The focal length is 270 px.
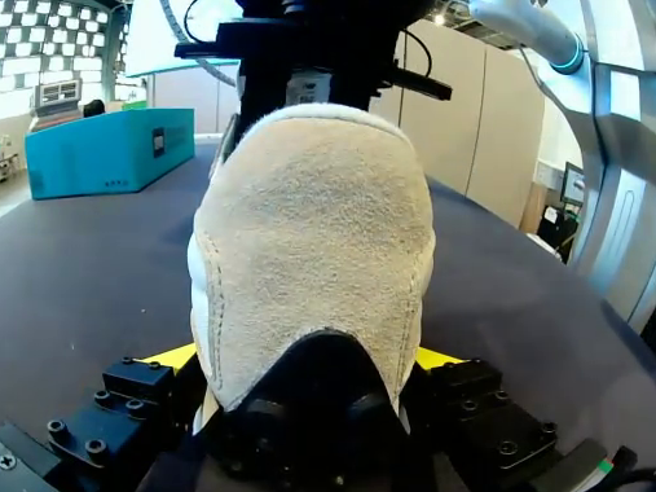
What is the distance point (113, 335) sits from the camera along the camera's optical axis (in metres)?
0.124

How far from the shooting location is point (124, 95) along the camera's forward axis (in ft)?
11.044

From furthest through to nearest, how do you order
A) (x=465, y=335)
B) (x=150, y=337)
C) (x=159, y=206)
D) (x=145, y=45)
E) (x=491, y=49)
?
(x=491, y=49)
(x=145, y=45)
(x=159, y=206)
(x=465, y=335)
(x=150, y=337)

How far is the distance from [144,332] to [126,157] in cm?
34.9

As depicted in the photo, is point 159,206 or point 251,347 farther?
point 159,206

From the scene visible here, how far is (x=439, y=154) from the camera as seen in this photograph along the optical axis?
219.4 centimetres

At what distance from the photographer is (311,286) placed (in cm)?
6.3

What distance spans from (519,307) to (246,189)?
0.813 ft

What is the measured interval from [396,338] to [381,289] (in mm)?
15

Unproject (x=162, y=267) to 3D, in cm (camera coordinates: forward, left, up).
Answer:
(19.8, 13.8, -1.8)

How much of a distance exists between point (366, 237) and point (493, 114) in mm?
2779

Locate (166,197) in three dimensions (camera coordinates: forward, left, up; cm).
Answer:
(35.5, 24.2, 7.3)

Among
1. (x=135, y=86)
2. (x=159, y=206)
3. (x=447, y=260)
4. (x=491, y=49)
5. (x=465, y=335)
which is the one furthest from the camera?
(x=135, y=86)

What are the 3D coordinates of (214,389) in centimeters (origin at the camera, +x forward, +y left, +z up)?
(6.5, 3.1, -4.1)

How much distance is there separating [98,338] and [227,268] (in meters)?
0.139

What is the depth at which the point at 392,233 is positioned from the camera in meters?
0.066

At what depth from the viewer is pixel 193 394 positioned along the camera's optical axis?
7.5cm

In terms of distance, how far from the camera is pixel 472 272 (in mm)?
248

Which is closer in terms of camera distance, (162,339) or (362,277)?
(362,277)

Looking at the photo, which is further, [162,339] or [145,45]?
[145,45]

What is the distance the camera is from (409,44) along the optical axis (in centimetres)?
174.4

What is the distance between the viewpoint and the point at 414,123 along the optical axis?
6.771 feet
